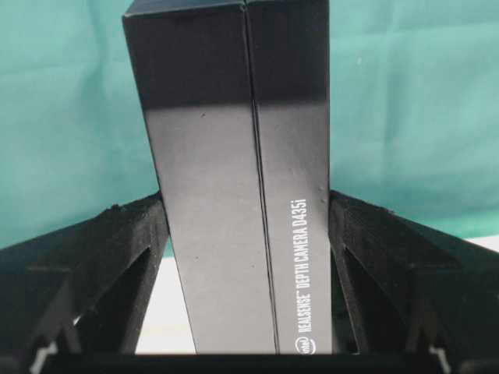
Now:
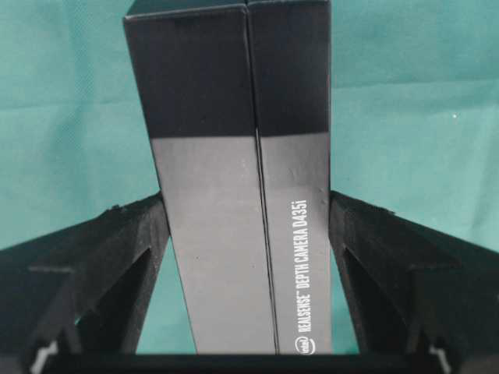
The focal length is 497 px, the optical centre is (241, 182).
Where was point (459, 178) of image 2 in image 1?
[371, 118]
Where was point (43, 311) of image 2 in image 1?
on the gripper
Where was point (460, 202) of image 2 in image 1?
[375, 136]
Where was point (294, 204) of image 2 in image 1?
moved
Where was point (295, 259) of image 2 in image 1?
moved
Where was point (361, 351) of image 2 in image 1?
on the gripper
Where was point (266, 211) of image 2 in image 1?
moved
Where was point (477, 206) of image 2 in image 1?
[388, 139]
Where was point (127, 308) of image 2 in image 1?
on the gripper
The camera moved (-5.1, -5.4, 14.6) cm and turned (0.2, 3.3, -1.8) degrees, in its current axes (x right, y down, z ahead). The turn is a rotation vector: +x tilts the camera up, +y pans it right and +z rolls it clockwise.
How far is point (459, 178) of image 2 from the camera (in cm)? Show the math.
Match in image 1: (371, 118)
Lens distortion: small
With the camera's turn undone = (371, 118) rotated by (-0.2, -3.3, 1.8) degrees = (343, 124)
Disparity in x = 343 - 459 = -116 px
Pixels from centre = 343 - 241 = 102 px
Depth = (focal length * move right - pixels from centre * move ahead) / disparity = (497 * (-5.1) - 102 * 14.6) / (-116) = (-2534.7 - 1489.2) / (-116) = -4023.9 / (-116) = 34.7 cm
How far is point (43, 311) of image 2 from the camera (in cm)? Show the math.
Match in image 1: it moves with the camera, so can't triangulate
Depth: about 9.0 cm
